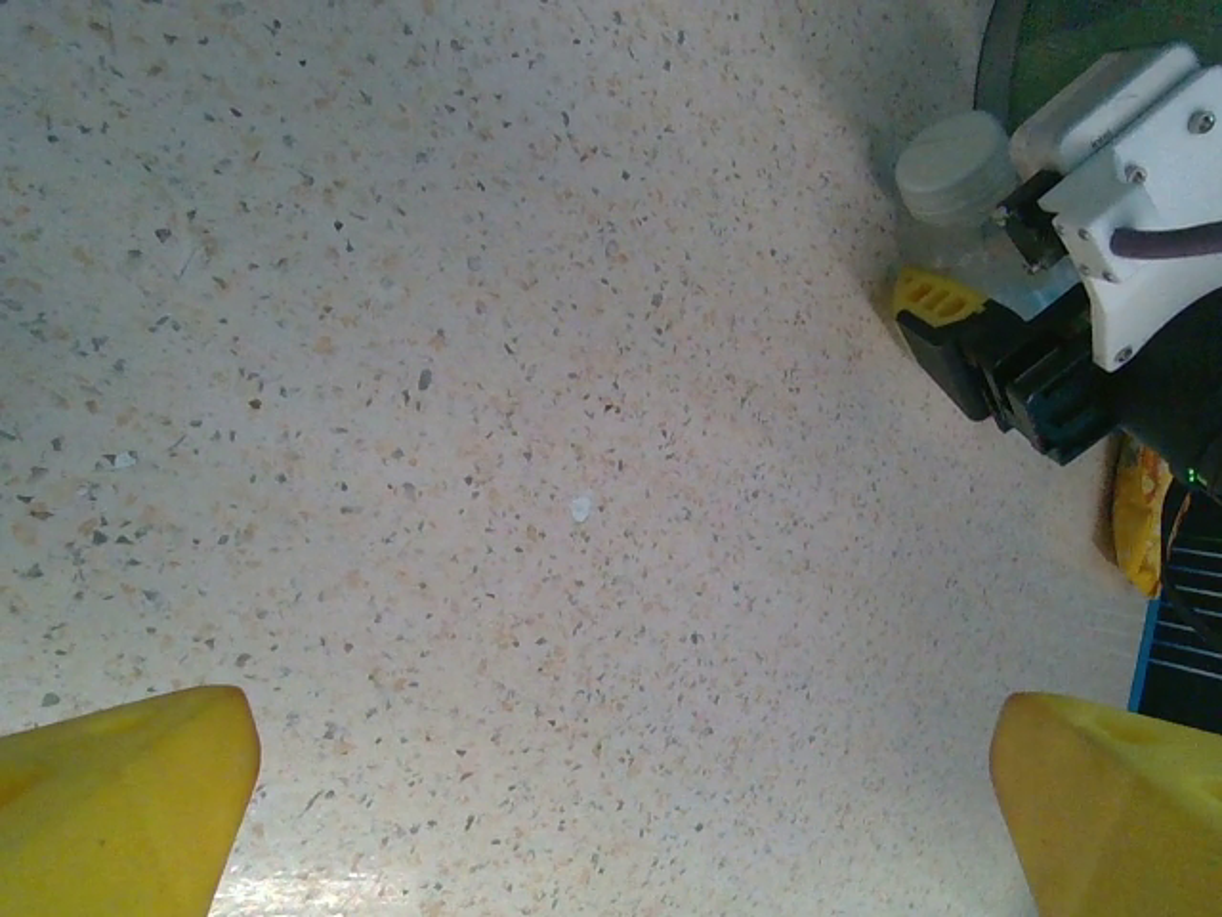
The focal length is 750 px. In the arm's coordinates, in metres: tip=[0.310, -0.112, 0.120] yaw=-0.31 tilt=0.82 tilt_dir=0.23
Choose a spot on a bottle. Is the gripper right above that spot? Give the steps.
Bottle: pixel (957, 172)
Going straight down, the gripper lands at: (308, 573)
Offset right in the picture ≈ 0.242 m
Offset up in the picture ≈ 0.129 m
Picture right, in the arm's axes = (cos(yaw), sin(yaw)) = (cos(-0.31), sin(-0.31)) = (0.952, -0.305)
Picture up, in the arm's axes = (-sin(yaw), cos(yaw)) = (0.305, 0.952)
Move = offset right × picture right + offset up × picture up = 0.242 × (0.952, -0.305) + 0.129 × (0.305, 0.952) = (0.270, 0.049) m
Goal = tip + move = (0.310, -0.112) + (0.270, 0.049) = (0.580, -0.063) m
Length of the move = √(0.270² + 0.049²) = 0.274 m
Lined up (within 0.02 m)? 0.274 ≥ 0.02, so no
